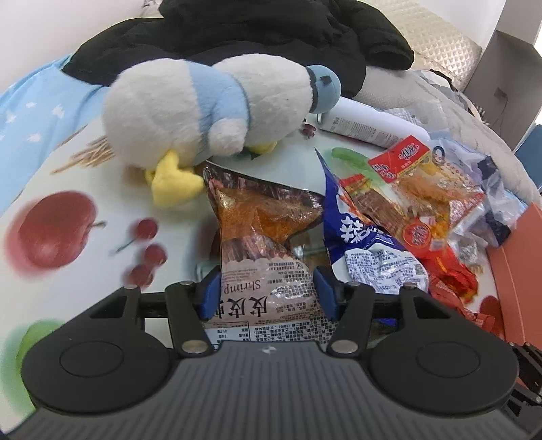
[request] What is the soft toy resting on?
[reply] The soft toy is resting on a fruit-patterned surface.
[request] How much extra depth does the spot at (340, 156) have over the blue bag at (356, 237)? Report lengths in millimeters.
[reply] Around 147 mm.
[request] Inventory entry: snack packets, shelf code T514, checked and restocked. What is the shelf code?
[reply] T514
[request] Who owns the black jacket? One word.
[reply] Unknown
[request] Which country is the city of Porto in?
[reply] Portugal
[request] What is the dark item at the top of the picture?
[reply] A black padded garment
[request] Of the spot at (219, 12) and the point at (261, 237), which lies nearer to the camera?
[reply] The point at (261, 237).
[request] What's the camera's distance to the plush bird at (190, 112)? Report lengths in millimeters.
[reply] Around 162 mm.
